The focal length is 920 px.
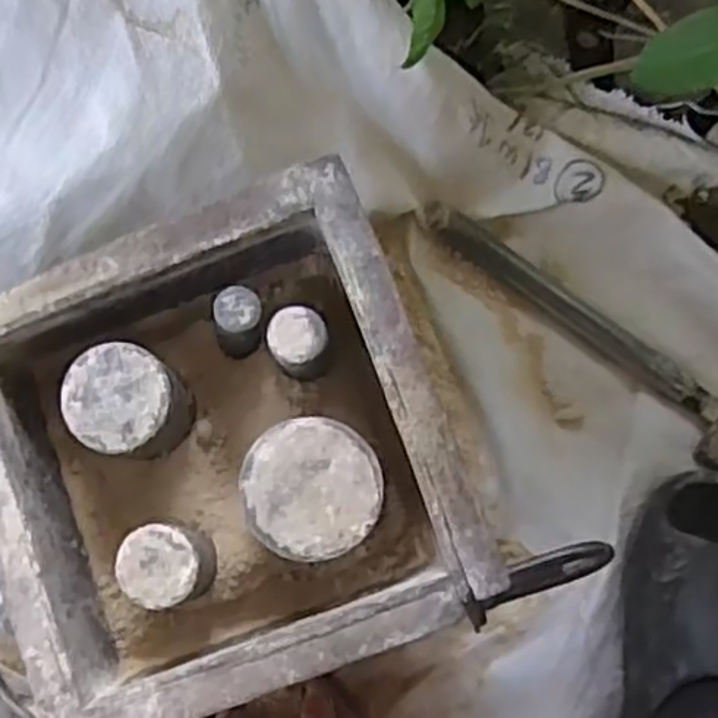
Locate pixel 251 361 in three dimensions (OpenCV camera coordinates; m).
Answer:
(-0.063, 0.001, 0.537)

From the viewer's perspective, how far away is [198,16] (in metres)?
0.513

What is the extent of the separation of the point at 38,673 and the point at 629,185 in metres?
0.447

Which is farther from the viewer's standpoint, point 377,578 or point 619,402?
point 619,402

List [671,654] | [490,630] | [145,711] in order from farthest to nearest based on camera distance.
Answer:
[490,630] > [671,654] > [145,711]

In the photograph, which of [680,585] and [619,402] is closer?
[680,585]

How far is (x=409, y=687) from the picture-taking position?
1.874 ft

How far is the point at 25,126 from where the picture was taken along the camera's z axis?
0.545 meters

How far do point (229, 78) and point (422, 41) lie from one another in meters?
0.130

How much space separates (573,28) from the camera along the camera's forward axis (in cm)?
62.5

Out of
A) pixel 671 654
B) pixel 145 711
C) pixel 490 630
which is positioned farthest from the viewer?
pixel 490 630

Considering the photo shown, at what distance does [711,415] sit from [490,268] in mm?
165

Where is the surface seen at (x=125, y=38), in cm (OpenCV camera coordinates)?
(-13.4, -18.3, 52.7)

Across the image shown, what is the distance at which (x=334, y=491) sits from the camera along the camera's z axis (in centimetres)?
47.6

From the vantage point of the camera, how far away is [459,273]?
0.615 meters

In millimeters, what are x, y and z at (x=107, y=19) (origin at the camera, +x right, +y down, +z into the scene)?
(-143, -193, 523)

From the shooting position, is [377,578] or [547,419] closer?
[377,578]

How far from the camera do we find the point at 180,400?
54.5cm

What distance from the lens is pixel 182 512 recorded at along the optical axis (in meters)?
0.539

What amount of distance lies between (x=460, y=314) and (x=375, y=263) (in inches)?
5.69

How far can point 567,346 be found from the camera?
0.608 meters

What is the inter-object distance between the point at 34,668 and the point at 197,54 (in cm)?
34.5

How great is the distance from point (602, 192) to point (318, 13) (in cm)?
20.8
